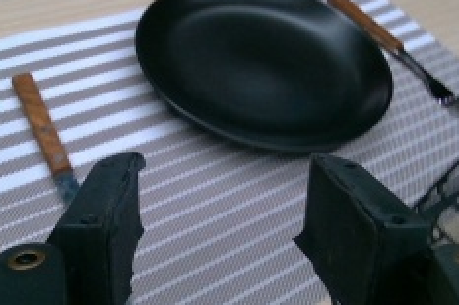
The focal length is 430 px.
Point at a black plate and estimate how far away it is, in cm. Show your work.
Location: (261, 63)
Endpoints: (140, 23), (387, 105)
Apparent size = sqrt((387 - 140)^2 + (105 - 23)^2) = 260 px
Actual size ≈ 20.6 cm
Distance = focal length * actual size / apparent size = 430 * 20.6 / 260 = 34.1 cm
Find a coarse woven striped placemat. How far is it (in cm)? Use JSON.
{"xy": [225, 280], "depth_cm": 25.1}
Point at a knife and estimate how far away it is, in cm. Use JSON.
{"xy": [24, 85], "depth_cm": 31.4}
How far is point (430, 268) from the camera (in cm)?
7.0
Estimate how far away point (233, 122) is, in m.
0.313
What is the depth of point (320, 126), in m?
0.322
